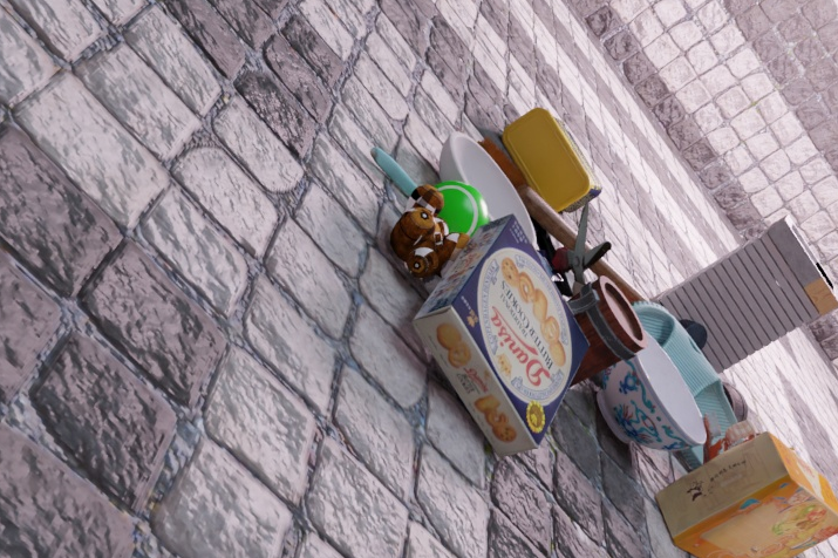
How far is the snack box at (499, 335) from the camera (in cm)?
88.2
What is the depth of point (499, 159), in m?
1.321
